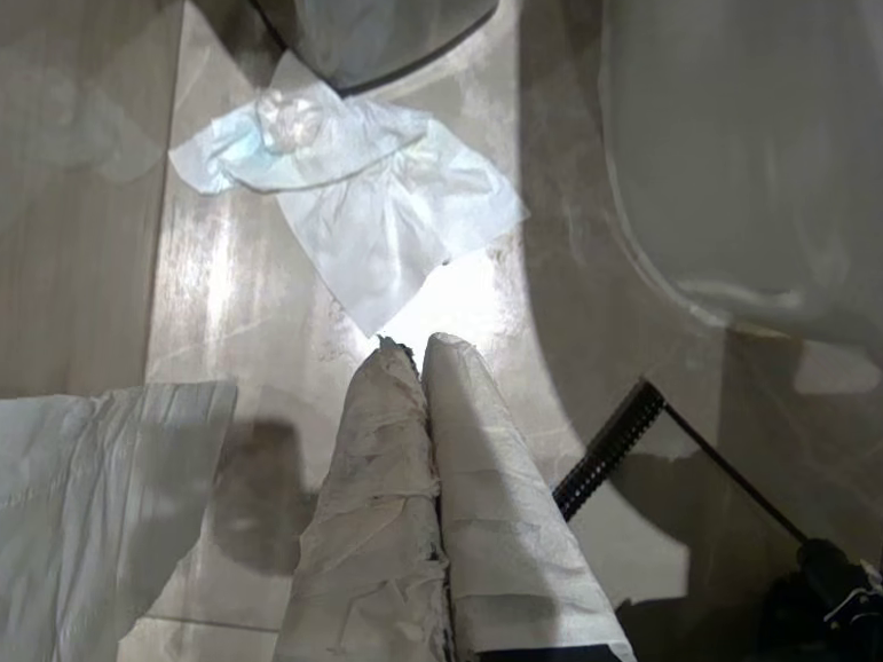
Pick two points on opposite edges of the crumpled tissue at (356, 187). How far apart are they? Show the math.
Actual size ~ 19.9 cm
Opposite edges: (253, 100), (446, 263)
Size in pixels = sqrt((446 - 253)**2 + (263 - 100)**2) = 253 px
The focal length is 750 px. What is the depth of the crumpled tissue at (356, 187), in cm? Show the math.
Distance from the camera = focal length * actual size / size in pixels = 750 * 19.9 / 253 = 59.0 cm
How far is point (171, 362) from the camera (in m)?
0.605
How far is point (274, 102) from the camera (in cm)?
58.0
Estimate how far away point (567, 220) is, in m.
0.603
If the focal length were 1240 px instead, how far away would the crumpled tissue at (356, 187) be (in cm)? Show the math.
Distance from the camera = focal length * actual size / size in pixels = 1240 * 19.9 / 253 = 97.5 cm
